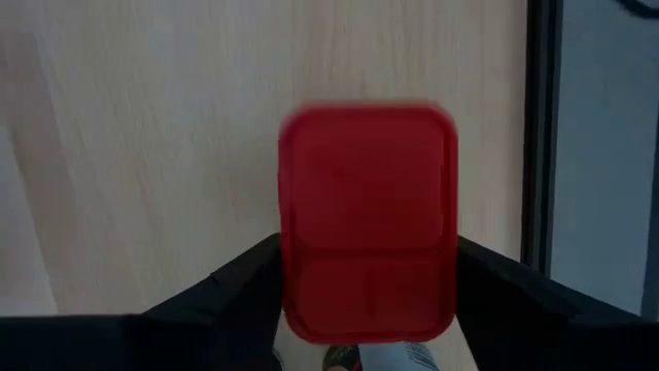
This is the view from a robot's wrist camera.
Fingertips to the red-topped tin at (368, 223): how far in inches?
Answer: 1.0in.
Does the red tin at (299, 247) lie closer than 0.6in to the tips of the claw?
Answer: No.
